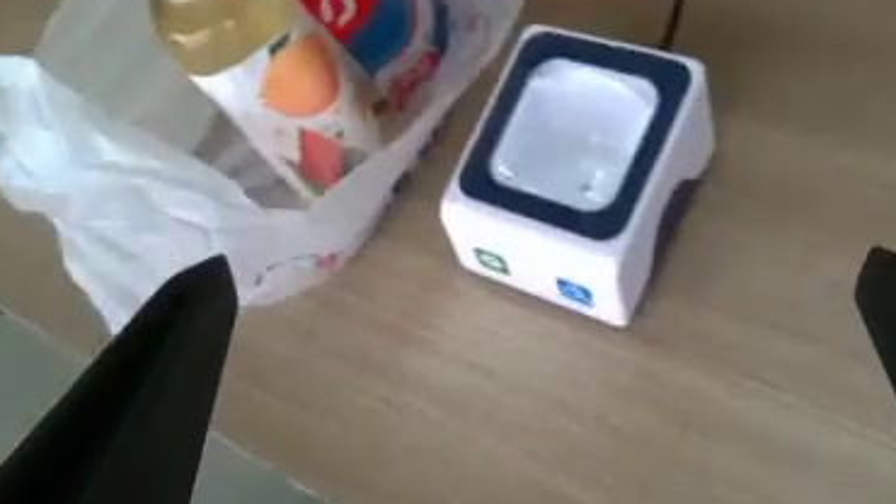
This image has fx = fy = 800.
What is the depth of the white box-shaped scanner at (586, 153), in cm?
38.5
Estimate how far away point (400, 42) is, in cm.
45.3
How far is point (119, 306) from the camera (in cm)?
44.0
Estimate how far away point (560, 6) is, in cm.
51.7
